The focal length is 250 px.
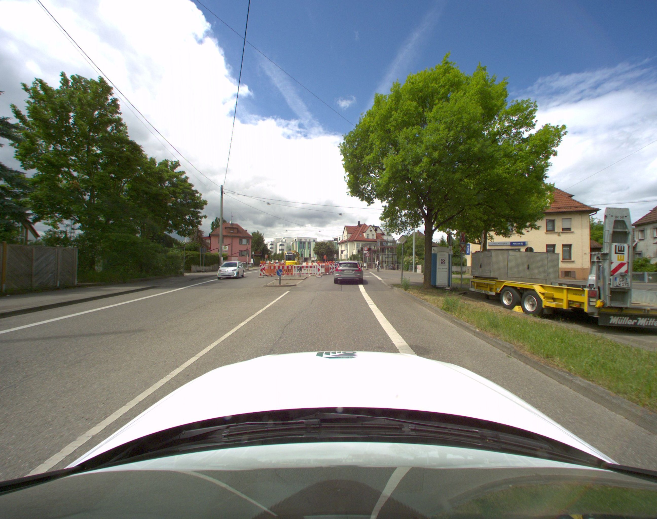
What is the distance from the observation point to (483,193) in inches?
494

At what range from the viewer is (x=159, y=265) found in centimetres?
1927

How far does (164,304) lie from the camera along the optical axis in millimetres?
8895

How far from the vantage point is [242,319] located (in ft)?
21.0

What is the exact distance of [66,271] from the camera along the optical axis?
38.0 ft

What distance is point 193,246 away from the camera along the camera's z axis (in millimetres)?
29488

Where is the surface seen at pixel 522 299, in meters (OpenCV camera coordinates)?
(5.89, 1.28, 7.63)

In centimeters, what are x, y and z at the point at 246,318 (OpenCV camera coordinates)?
(-225, 155, 635)

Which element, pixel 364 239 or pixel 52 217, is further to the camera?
pixel 364 239

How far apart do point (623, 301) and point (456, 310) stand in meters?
4.11

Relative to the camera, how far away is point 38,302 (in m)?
8.36

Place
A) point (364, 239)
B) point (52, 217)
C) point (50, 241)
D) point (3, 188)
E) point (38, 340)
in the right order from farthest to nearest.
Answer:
point (364, 239), point (52, 217), point (50, 241), point (3, 188), point (38, 340)

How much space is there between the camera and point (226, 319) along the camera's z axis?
6.42m

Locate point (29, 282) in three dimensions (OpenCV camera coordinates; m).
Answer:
(-12.52, 0.99, 10.15)

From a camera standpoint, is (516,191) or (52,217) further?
(52,217)

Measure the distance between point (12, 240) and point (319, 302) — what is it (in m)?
12.3

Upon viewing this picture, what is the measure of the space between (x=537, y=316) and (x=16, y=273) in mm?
18232

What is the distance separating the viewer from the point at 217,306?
27.5 ft

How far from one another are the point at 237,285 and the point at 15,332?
32.0 feet

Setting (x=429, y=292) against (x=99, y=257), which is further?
(x=99, y=257)

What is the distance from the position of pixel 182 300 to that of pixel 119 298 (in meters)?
3.05

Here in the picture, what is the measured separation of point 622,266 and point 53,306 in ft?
53.0

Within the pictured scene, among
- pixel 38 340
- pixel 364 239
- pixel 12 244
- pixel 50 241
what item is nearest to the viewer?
pixel 38 340
